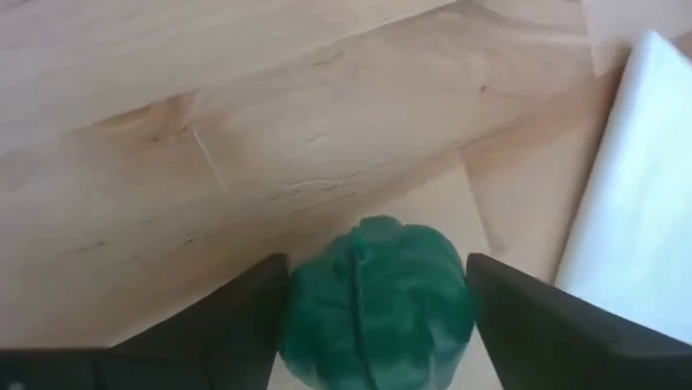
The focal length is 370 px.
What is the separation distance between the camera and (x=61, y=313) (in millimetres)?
92

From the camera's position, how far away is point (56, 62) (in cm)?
8.7

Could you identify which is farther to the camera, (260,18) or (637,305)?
(637,305)

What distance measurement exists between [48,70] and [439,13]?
0.110 metres

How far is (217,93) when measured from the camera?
101 millimetres

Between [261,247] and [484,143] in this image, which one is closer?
[261,247]

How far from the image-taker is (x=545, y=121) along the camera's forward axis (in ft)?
0.477

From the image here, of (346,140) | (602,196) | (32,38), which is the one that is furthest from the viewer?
(602,196)

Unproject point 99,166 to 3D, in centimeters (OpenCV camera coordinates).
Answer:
(-6.1, -0.7, 9.3)

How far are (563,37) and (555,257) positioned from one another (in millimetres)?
88

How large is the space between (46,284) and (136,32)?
0.215 feet

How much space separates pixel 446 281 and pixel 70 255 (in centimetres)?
9.3

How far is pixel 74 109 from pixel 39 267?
3.9 centimetres

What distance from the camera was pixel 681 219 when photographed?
0.586 ft

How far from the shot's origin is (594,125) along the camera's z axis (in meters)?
0.157

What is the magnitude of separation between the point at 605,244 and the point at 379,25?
0.132 meters

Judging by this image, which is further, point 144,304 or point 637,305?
point 637,305

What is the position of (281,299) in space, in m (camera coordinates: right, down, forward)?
(-0.016, 0.026, 0.094)

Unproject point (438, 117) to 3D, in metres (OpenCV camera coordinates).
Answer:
(0.031, -0.026, 0.125)

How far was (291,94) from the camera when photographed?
4.25 inches

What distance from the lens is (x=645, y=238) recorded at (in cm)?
16.9

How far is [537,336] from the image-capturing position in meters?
0.074

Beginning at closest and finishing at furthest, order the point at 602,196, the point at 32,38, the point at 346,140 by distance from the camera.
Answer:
the point at 32,38 < the point at 346,140 < the point at 602,196
